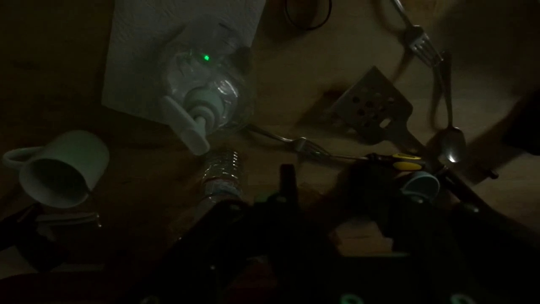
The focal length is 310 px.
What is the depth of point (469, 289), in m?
0.072
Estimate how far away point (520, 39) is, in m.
0.458
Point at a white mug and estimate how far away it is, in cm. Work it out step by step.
Position in the image: (87, 147)
Edges: (51, 141), (73, 206)
Apparent size = √((73 − 51)² + (206 − 141)²) = 69 px
Actual size ≈ 9.1 cm
Distance from the camera = focal length × actual size ÷ apparent size = 310 × 9.1 ÷ 69 = 40.9 cm
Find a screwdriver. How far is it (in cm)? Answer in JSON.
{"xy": [406, 161], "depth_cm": 52.6}
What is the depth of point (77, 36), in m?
0.398
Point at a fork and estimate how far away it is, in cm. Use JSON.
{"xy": [307, 147], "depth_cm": 51.6}
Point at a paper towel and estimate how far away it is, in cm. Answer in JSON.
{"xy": [134, 63], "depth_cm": 41.7}
